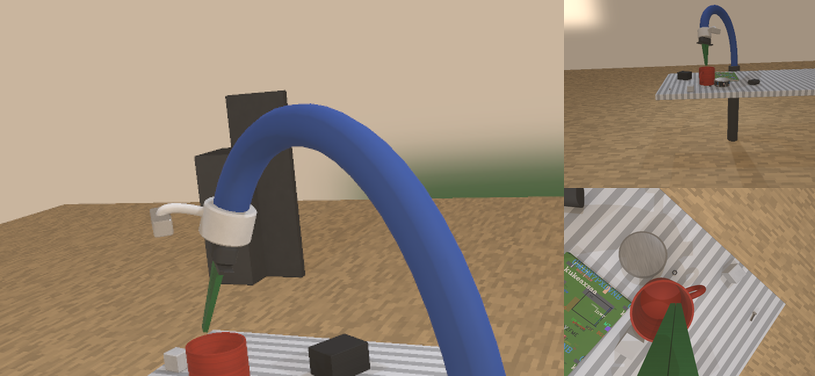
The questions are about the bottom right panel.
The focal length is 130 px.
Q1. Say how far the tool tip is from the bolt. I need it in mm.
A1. 234 mm.

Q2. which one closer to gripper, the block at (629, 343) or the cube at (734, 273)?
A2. The block.

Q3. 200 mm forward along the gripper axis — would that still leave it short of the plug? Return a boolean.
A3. False

